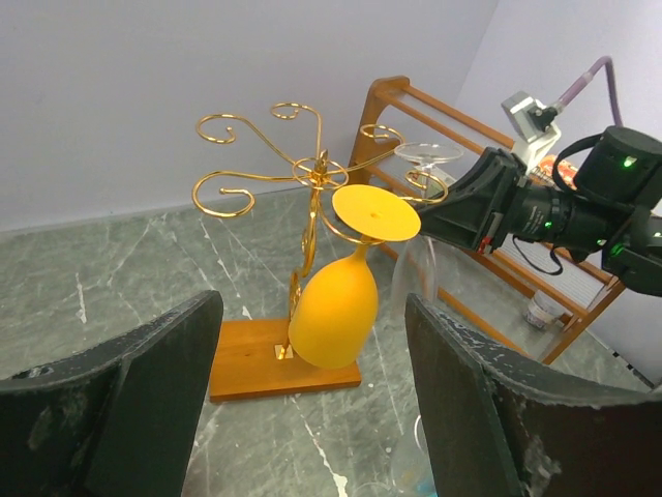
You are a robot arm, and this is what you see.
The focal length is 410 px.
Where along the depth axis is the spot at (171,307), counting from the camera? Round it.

The depth is 0.63 m.

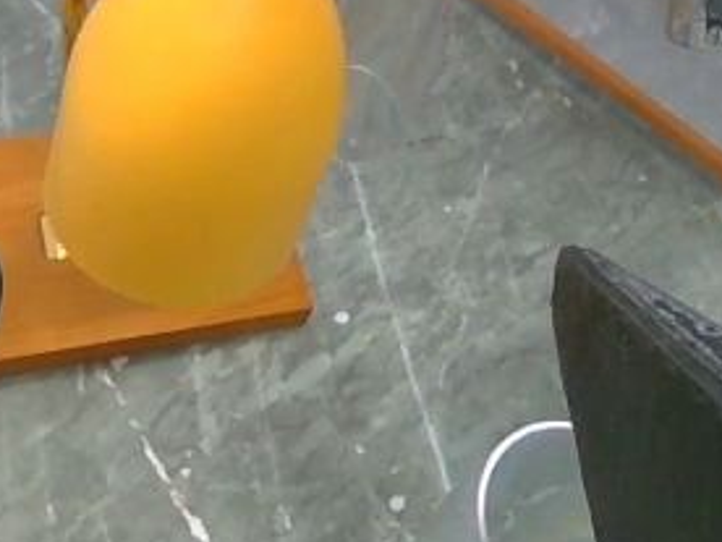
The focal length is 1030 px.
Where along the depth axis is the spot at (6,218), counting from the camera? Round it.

The depth is 0.47 m.

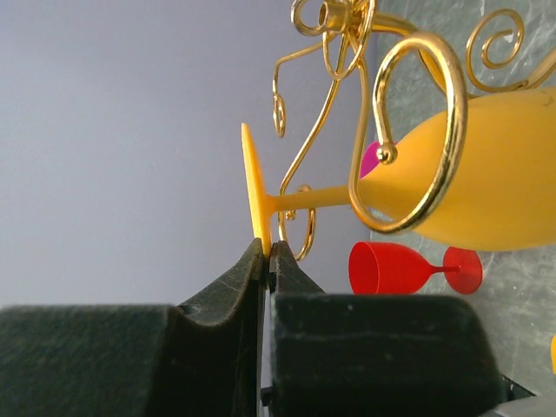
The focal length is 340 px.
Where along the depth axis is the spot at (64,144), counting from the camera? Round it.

The depth is 0.61 m.

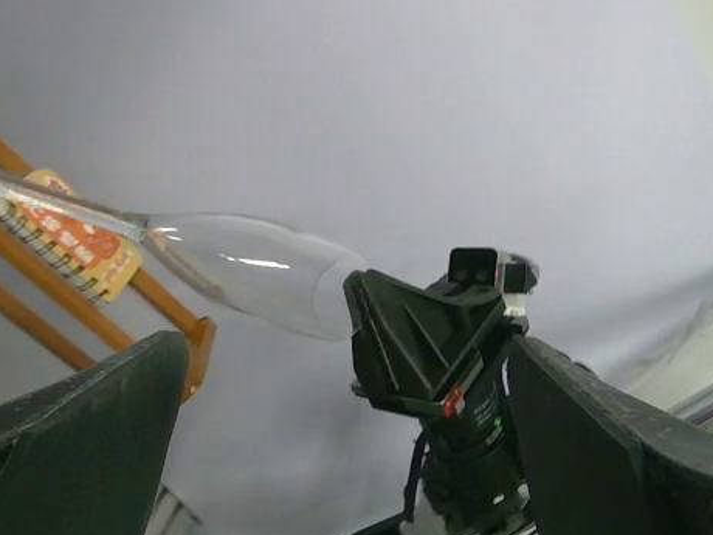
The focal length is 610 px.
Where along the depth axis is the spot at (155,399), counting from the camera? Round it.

The depth is 0.13 m.

